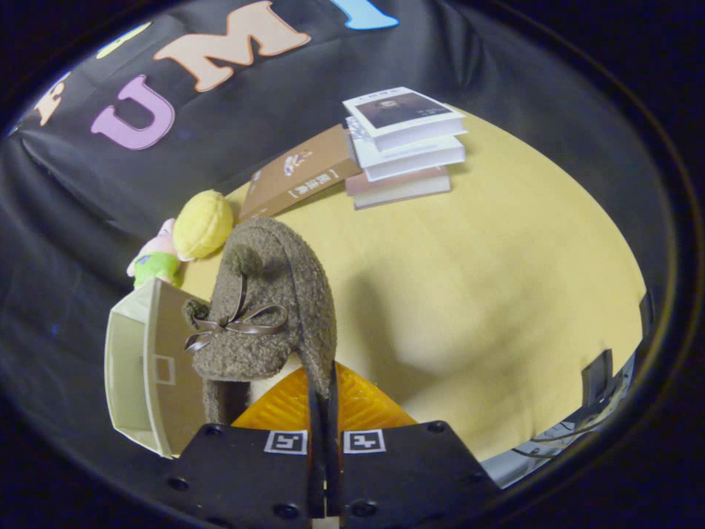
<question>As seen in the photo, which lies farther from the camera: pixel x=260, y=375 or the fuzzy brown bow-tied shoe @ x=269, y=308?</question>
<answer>My answer is the fuzzy brown bow-tied shoe @ x=269, y=308.</answer>
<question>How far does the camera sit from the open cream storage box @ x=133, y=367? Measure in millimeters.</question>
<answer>Maybe 256 mm.</answer>
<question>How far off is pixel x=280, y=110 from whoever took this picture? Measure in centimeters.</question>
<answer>Roughly 57 cm from the viewpoint.</answer>
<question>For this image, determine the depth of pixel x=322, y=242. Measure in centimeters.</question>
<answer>Roughly 39 cm.</answer>
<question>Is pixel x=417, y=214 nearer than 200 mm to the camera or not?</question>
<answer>no</answer>
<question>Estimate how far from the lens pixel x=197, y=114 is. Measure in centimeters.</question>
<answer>The camera is 49 cm from pixel x=197, y=114.</answer>
